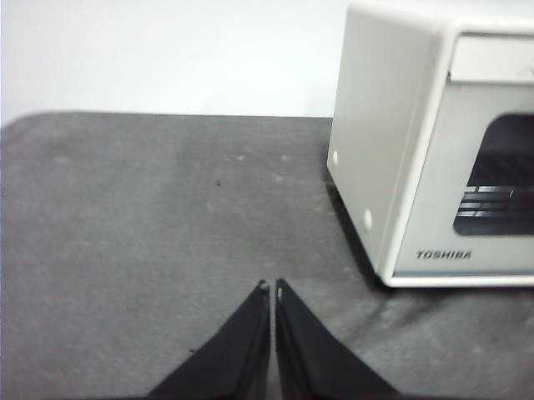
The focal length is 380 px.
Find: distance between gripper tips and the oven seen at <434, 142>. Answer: 15.6cm
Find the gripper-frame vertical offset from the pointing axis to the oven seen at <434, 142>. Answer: 2.4cm up
